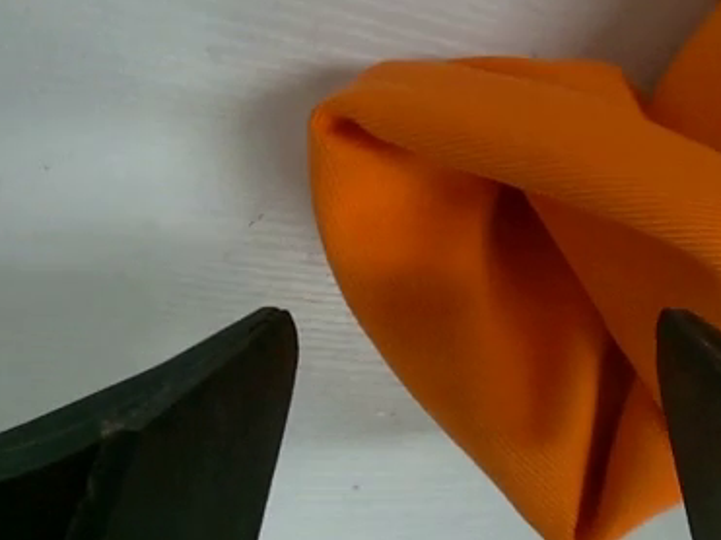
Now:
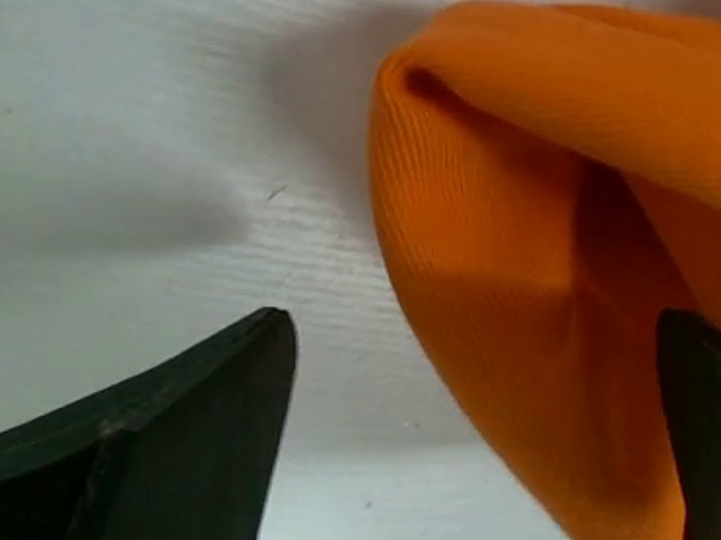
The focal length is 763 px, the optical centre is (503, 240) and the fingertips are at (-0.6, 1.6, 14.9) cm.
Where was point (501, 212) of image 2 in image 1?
[423, 227]
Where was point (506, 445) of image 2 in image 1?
[440, 411]
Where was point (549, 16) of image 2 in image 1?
[448, 70]
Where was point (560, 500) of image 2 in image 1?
[483, 449]
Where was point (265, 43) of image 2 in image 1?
[237, 104]
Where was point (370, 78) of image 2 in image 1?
[305, 127]
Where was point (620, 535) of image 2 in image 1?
[532, 472]
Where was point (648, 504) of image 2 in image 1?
[548, 441]
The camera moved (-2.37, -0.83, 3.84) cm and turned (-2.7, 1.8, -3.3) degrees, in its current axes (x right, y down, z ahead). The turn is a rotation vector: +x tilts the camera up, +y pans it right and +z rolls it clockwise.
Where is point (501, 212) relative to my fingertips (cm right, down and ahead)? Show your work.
Match in image 1: (423, 227)
Lens distortion: small
Without the rotation = (423, 227) rotated by (2.7, -1.8, 3.3) degrees = (400, 186)
Parallax in x = 400 − 501 = -101 px
Pixels from centre = 400 − 503 = -103 px
Depth = (focal length × move right − pixels from centre × move ahead) ÷ parallax = (763 × (-2.37) − (-103) × 3.84) ÷ (-101) = (-1808.31 − (-395.52)) ÷ (-101) = -1412.79 ÷ (-101) = 14.0 cm
Right of the camera = (x − centre x) × depth ÷ focal length = (501 − 503) × 14.0 ÷ 763 = 0.0 cm
Down from the camera = (y − centre y) × depth ÷ focal length = (212 − 240) × 14.0 ÷ 763 = -0.5 cm
From the fingertips = (right, down, depth) − fingertips = (0.0, -0.5, 14.0) − (-0.6, 1.6, 14.9) = (0.6, -2.1, -0.9) cm
Would the fingertips close on that exact spot? no
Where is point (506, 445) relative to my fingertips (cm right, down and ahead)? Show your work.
Match in image 1: (440, 411)
Lens distortion: small
Without the rotation = (440, 411) rotated by (2.7, -1.8, 3.3) degrees = (408, 370)
Parallax in x = 408 − 506 = -98 px
Pixels from centre = 408 − 503 = -95 px
Depth = (focal length × move right − pixels from centre × move ahead) ÷ parallax = (763 × (-2.37) − (-95) × 3.84) ÷ (-98) = (-1808.31 − (-364.8)) ÷ (-98) = -1443.51 ÷ (-98) = 14.7 cm
Right of the camera = (x − centre x) × depth ÷ focal length = (506 − 503) × 14.7 ÷ 763 = 0.1 cm
Down from the camera = (y − centre y) × depth ÷ focal length = (445 − 240) × 14.7 ÷ 763 = 3.9 cm
From the fingertips = (right, down, depth) − fingertips = (0.1, 3.9, 14.7) − (-0.6, 1.6, 14.9) = (0.7, 2.3, -0.2) cm
Would the fingertips close on that exact spot? maybe
